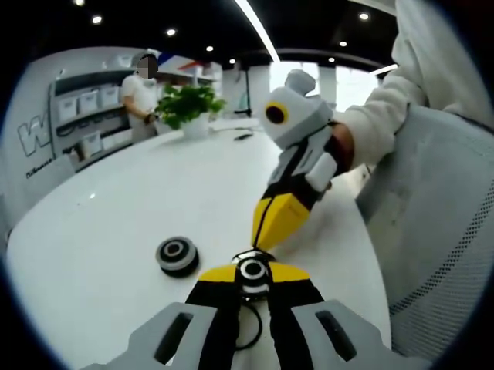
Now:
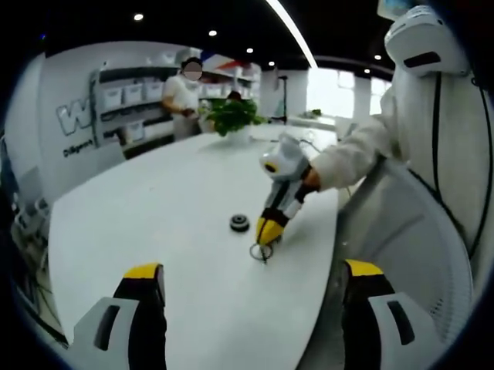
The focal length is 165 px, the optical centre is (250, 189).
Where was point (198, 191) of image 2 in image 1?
[129, 200]
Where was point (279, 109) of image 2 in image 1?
[242, 102]
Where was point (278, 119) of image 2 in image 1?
[241, 113]
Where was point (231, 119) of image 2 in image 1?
[184, 107]
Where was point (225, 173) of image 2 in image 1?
[172, 170]
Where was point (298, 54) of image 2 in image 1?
[259, 49]
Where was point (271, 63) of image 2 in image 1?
[232, 61]
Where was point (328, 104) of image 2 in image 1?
hidden
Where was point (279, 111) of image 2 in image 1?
[243, 104]
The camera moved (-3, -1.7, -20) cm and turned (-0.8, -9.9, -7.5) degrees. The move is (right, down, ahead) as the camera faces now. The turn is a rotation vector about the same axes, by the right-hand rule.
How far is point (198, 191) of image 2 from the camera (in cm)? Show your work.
In image 1: (129, 200)
Lens distortion: too large to triangulate
Depth: about 49.8 cm
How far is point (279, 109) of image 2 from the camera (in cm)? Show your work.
In image 1: (242, 102)
Lens distortion: too large to triangulate
Depth: about 205.5 cm
